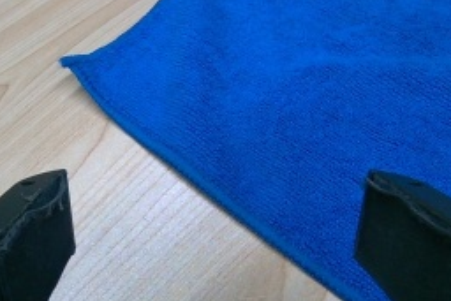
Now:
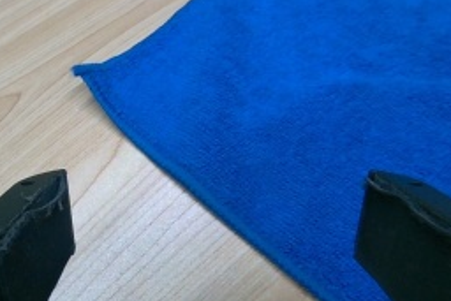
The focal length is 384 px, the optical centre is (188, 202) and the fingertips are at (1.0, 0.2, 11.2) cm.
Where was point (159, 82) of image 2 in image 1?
[145, 70]
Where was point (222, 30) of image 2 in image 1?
[203, 16]
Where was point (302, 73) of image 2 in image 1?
[279, 55]
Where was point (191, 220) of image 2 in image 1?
[175, 196]
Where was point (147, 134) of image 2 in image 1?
[135, 119]
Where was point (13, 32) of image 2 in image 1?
out of view
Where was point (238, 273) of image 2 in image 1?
[222, 243]
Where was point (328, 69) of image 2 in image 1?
[304, 50]
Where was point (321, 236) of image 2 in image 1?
[303, 208]
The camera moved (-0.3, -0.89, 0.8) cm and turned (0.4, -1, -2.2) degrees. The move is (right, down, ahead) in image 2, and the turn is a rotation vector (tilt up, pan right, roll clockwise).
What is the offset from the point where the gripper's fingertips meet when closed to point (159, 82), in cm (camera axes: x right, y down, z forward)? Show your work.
Match in image 1: (145, 70)
Lens distortion: small, but there's too little parallax to triangulate reliably
Depth ~ 19.2 cm
Right of the camera = (x - centre x) * depth / focal length = (159 - 188) * 19.2 / 384 = -1.4 cm
Down from the camera = (y - centre y) * depth / focal length = (82 - 202) * 19.2 / 384 = -6.0 cm
From the fingertips = (right, down, depth) - fingertips = (-1.4, -6.0, 19.2) - (1.0, 0.2, 11.2) = (-2.4, -6.2, 8.0) cm
Between the fingers? no
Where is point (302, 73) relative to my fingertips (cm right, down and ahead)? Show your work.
Match in image 1: (279, 55)
Lens distortion: small
With the camera's turn undone = (279, 55) rotated by (-0.4, 1, 2.2) degrees = (291, 61)
Shift in y = 61 - 73 = -12 px
Pixels from centre = 61 - 202 = -141 px
Depth = (focal length * move down - pixels from centre * move ahead) / shift = (384 * (-0.89) - (-141) * 0.8) / (-12) = (-341.76 - (-112.8)) / (-12) = -228.96 / (-12) = 19.1 cm
Right of the camera = (x - centre x) * depth / focal length = (302 - 188) * 19.1 / 384 = 5.7 cm
Down from the camera = (y - centre y) * depth / focal length = (73 - 202) * 19.1 / 384 = -6.4 cm
From the fingertips = (right, down, depth) - fingertips = (5.7, -6.4, 19.1) - (1.0, 0.2, 11.2) = (4.7, -6.6, 7.9) cm
Between the fingers? no
